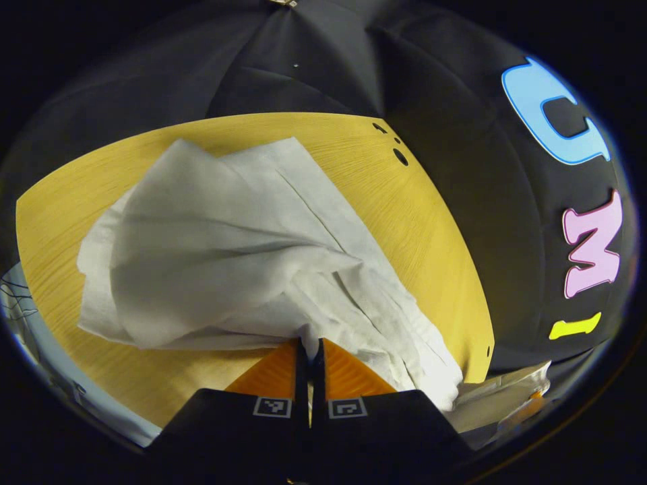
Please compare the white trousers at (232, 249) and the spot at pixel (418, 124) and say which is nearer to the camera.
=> Depth-wise, of the white trousers at (232, 249) and the spot at pixel (418, 124), the nearer is the white trousers at (232, 249).
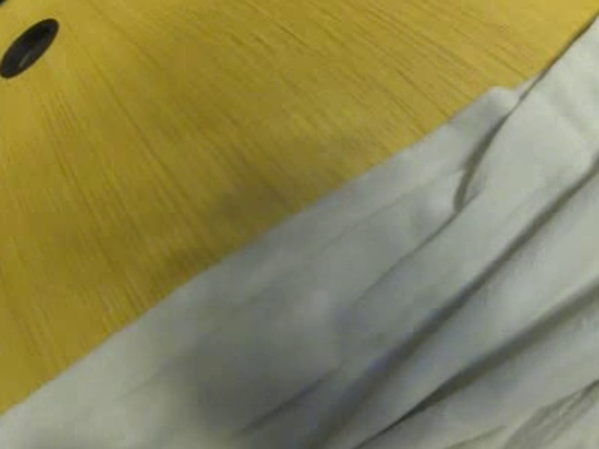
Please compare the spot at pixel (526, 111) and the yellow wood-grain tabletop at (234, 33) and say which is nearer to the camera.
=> Depth-wise, of the spot at pixel (526, 111) and the yellow wood-grain tabletop at (234, 33), the nearer is the spot at pixel (526, 111).
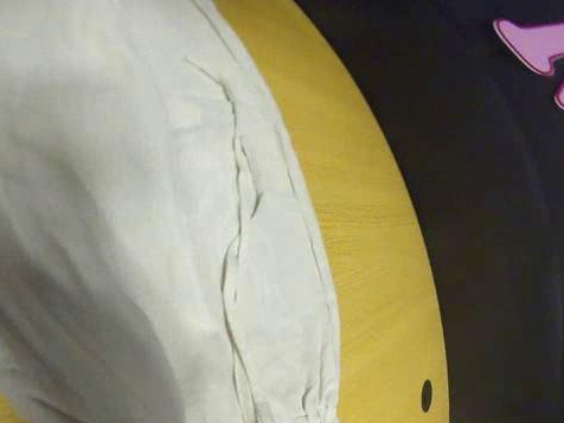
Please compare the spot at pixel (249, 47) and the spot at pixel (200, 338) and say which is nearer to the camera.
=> Depth-wise, of the spot at pixel (249, 47) and the spot at pixel (200, 338), the nearer is the spot at pixel (200, 338).
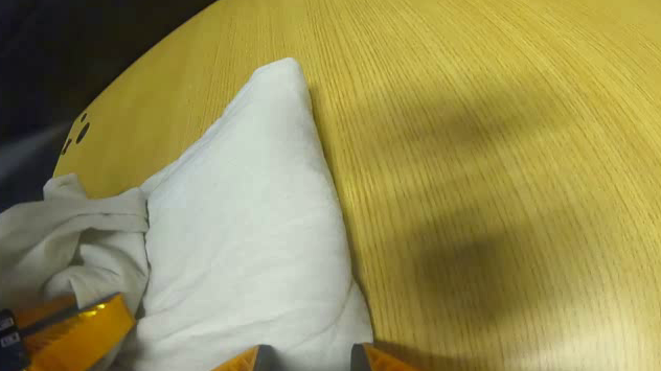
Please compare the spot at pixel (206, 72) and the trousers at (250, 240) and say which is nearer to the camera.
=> Depth-wise, of the spot at pixel (206, 72) and the trousers at (250, 240), the nearer is the trousers at (250, 240).
